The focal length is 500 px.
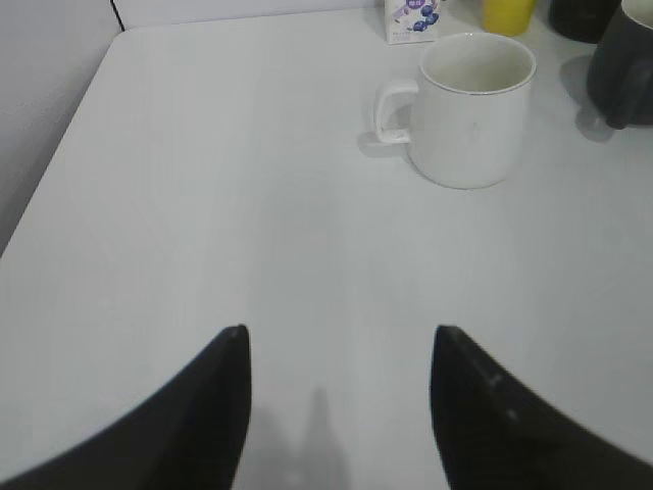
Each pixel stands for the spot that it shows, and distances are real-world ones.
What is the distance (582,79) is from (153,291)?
42.4 centimetres

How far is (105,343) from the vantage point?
324mm

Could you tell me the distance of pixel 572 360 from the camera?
291 millimetres

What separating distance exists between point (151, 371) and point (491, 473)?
0.269m

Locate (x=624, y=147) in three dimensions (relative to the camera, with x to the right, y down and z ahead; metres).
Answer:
(0.240, -0.065, 0.408)

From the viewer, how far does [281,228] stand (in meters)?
0.378

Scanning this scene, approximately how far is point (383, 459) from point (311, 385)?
0.186 feet

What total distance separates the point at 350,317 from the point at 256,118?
0.777 feet

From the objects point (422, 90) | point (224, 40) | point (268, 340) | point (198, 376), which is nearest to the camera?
point (198, 376)

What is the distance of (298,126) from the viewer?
463 mm

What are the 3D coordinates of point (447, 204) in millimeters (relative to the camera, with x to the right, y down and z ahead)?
(92, -18, 382)

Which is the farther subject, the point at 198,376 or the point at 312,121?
the point at 312,121

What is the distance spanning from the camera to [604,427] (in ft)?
0.870

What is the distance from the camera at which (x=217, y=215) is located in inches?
15.46

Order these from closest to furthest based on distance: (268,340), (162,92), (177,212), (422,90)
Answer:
1. (268,340)
2. (422,90)
3. (177,212)
4. (162,92)

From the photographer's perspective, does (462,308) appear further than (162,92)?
No

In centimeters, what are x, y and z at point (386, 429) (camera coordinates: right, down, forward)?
(3.2, 10.9, 27.4)

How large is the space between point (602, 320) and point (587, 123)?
20.0cm

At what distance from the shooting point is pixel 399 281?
33.7cm

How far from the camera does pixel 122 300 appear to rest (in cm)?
34.6

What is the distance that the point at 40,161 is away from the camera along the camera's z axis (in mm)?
485

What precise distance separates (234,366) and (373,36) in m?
0.525

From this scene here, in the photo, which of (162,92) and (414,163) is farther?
(162,92)
